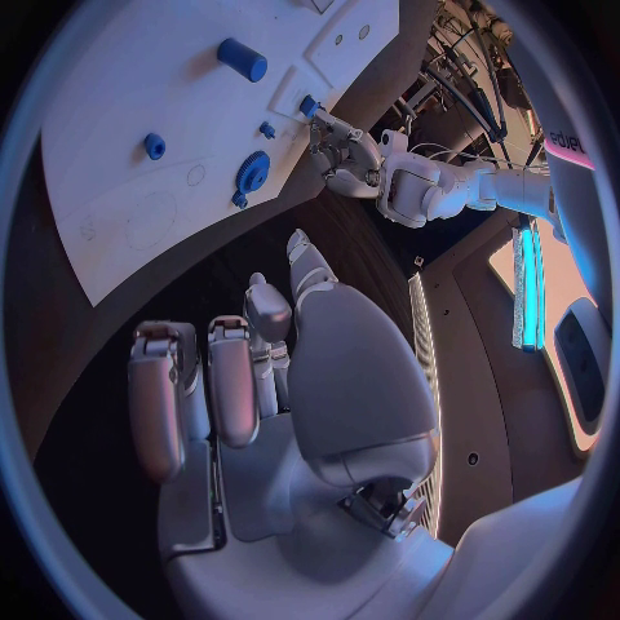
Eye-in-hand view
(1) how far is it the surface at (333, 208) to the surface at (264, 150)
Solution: Around 161.2 centimeters
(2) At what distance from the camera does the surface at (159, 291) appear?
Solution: Around 23.0 centimeters
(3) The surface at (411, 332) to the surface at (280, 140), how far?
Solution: Around 217.3 centimeters
